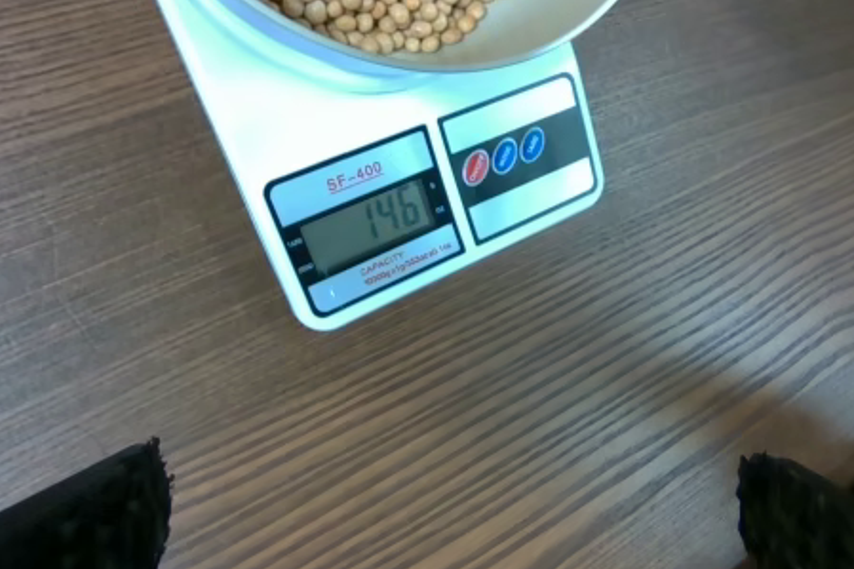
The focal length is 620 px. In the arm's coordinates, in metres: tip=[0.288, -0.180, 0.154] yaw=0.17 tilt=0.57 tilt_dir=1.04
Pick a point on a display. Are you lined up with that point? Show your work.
Display: at (356, 233)
Going straight down, the gripper lands at: (307, 334)
Gap right in the picture ≈ 0.016 m
Gap up in the picture ≈ 0.041 m
Picture right, in the arm's axes = (cos(yaw), sin(yaw)) = (cos(0.17), sin(0.17)) = (0.986, 0.169)
Picture up, in the arm's axes = (-sin(yaw), cos(yaw)) = (-0.169, 0.986)
Move = gap right × picture right + gap up × picture up = 0.016 × (0.986, 0.169) + 0.041 × (-0.169, 0.986) = (0.009, 0.043) m
New position = tip + move = (0.288, -0.180) + (0.009, 0.043) = (0.297, -0.137) m
Length of the move = √(0.009² + 0.043²) = 0.044 m
Lined up (within 0.02 m)? 0.044 ≥ 0.02, so no
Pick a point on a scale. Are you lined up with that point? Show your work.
Scale: at (406, 170)
Going straight down, the gripper lands at: (307, 334)
Gap right in the picture ≈ 0.036 m
Gap up in the picture ≈ 0.066 m
Picture right, in the arm's axes = (cos(yaw), sin(yaw)) = (cos(0.17), sin(0.17)) = (0.986, 0.169)
Picture up, in the arm's axes = (-sin(yaw), cos(yaw)) = (-0.169, 0.986)
Move = gap right × picture right + gap up × picture up = 0.036 × (0.986, 0.169) + 0.066 × (-0.169, 0.986) = (0.024, 0.071) m
New position = tip + move = (0.288, -0.180) + (0.024, 0.071) = (0.312, -0.109) m
Length of the move = √(0.024² + 0.071²) = 0.075 m
Lined up (within 0.02 m)? 0.075 ≥ 0.02, so no
